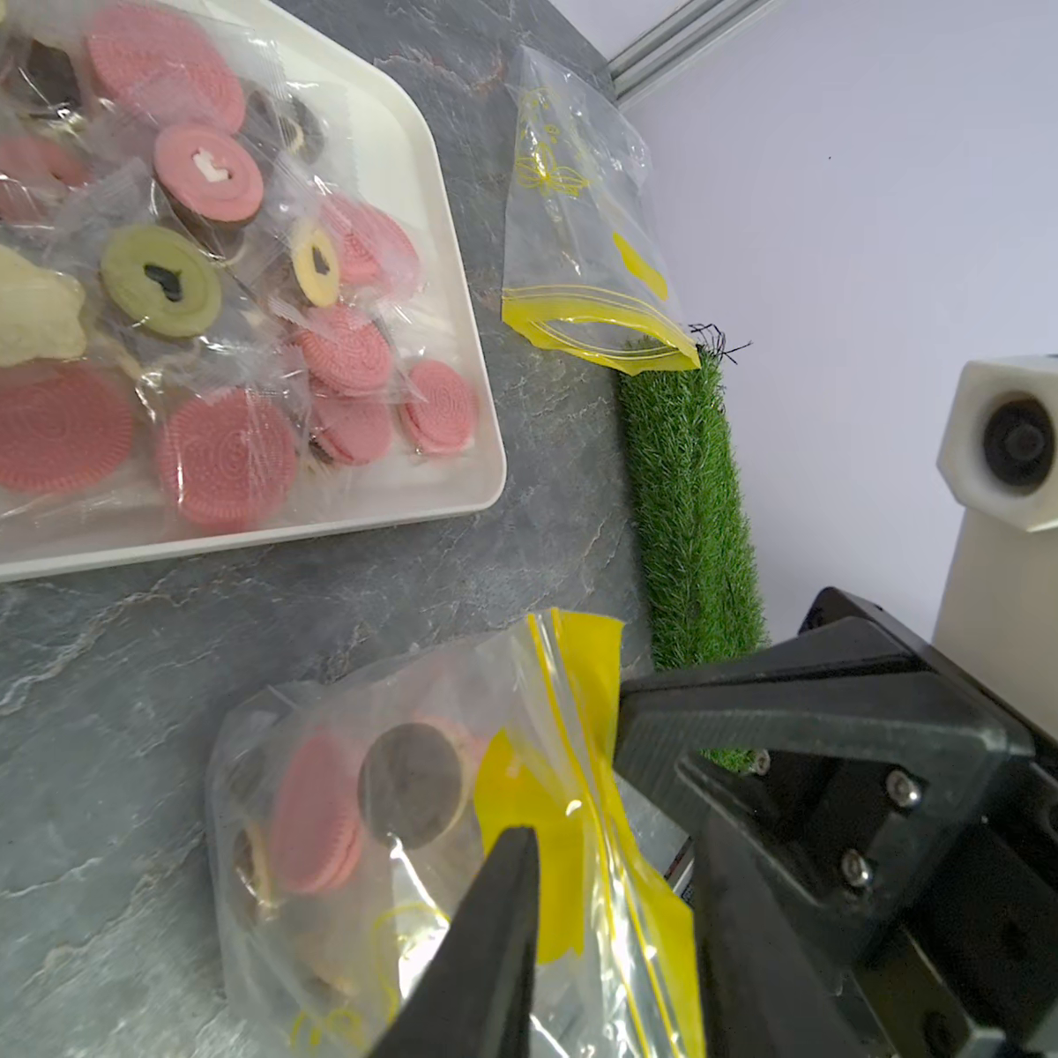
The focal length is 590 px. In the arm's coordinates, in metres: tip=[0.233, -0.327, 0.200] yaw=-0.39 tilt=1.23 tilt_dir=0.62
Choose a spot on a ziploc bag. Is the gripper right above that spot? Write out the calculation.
Ziploc bag: pixel (588, 295)
Going straight down, the gripper lands at: (122, 846)
Error right in the image ≈ 0.154 m
Error up in the image ≈ 0.309 m
Image right, in the arm's axes = (cos(yaw), sin(yaw)) = (cos(-0.39), sin(-0.39)) = (0.925, -0.380)
Image up, in the arm's axes = (-sin(yaw), cos(yaw)) = (0.380, 0.925)
Move = error right · image right + error up · image up = 0.154 · (0.925, -0.380) + 0.309 · (0.380, 0.925) = (0.260, 0.227) m
Target = tip + move = (0.233, -0.327) + (0.260, 0.227) = (0.493, -0.100) m
Length of the move = √(0.260² + 0.227²) = 0.345 m
Lined up (within 0.02 m)? 0.345 ≥ 0.02, so no
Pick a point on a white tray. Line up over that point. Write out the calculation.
White tray: pixel (429, 494)
Going straight down, the gripper lands at: (122, 846)
Error right in the image ≈ 0.083 m
Error up in the image ≈ 0.148 m
Image right, in the arm's axes = (cos(yaw), sin(yaw)) = (cos(-0.39), sin(-0.39)) = (0.925, -0.380)
Image up, in the arm's axes = (-sin(yaw), cos(yaw)) = (0.380, 0.925)
Move = error right · image right + error up · image up = 0.083 · (0.925, -0.380) + 0.148 · (0.380, 0.925) = (0.133, 0.105) m
Target = tip + move = (0.233, -0.327) + (0.133, 0.105) = (0.366, -0.222) m
Length of the move = √(0.133² + 0.105²) = 0.169 m
Lined up before the move (within 0.02 m)? 0.169 ≥ 0.02, so no
